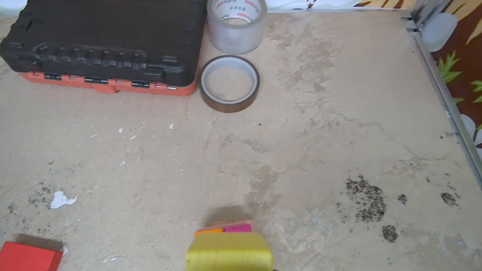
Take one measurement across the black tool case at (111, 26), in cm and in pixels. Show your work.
True size ≈ 26.4 cm
Edge pixels: (17, 19), (202, 34)
Size in pixels = √((202 - 17)² + (34 - 19)²) = 186 px
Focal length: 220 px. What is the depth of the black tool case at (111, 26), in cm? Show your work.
Depth = focal length × true size / size in pixels = 220 × 26.4 / 186 = 31.2 cm
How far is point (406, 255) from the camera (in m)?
0.260
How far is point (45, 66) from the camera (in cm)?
30.3
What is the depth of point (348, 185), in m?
0.291
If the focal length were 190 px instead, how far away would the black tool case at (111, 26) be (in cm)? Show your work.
Depth = focal length × true size / size in pixels = 190 × 26.4 / 186 = 27.0 cm
